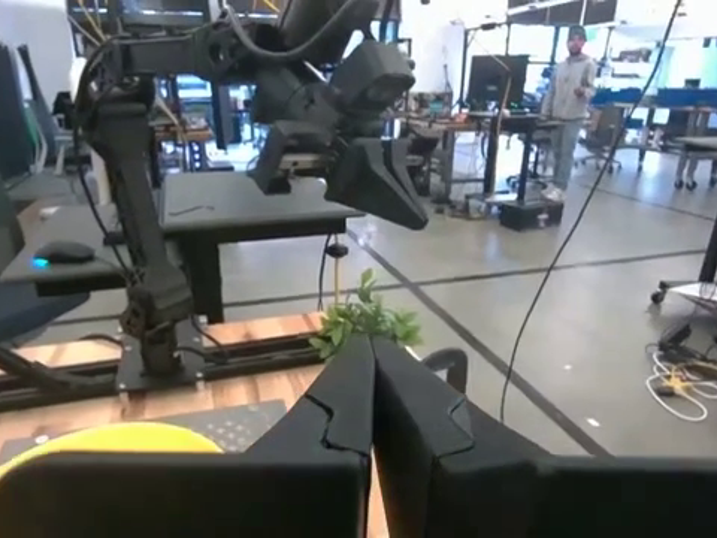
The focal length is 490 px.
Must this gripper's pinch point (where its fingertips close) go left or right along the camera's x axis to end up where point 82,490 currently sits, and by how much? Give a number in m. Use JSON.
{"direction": "left", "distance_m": 0.024}

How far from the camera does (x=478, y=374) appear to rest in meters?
2.251

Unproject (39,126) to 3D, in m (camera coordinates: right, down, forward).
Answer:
(-3.092, -1.385, 4.499)

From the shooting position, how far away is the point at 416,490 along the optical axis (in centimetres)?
6.9

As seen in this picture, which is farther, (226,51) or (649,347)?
(649,347)

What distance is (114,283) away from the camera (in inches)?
38.10

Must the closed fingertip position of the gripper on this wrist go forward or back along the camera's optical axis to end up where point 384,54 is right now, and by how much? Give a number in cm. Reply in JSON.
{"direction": "forward", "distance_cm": 25.9}

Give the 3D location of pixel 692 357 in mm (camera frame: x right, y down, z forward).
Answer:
(1556, 415, 2334)

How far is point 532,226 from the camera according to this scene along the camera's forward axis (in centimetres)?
437.5

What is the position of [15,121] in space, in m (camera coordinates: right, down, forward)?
(-3.400, -1.462, 4.586)

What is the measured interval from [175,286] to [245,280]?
101.80 inches

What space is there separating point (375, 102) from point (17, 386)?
640 mm

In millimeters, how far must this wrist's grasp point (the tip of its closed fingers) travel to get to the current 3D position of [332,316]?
550

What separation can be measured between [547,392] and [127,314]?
1.926 m

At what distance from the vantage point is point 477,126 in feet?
15.362

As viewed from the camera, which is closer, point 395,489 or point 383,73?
point 395,489

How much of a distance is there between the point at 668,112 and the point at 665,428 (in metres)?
4.828

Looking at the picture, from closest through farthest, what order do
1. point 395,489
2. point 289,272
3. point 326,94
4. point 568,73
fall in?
point 395,489
point 326,94
point 289,272
point 568,73

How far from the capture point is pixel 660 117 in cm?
575.6

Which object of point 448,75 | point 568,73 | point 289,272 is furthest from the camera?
point 448,75

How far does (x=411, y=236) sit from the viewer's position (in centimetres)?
414.5

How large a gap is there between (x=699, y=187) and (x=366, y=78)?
665.3 centimetres

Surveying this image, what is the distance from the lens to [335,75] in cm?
39.4

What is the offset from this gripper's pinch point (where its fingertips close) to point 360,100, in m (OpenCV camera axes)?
(-0.003, -0.151, 0.272)

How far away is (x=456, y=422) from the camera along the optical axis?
67 mm

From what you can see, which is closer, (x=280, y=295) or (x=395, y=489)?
(x=395, y=489)

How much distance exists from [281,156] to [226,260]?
3319 millimetres
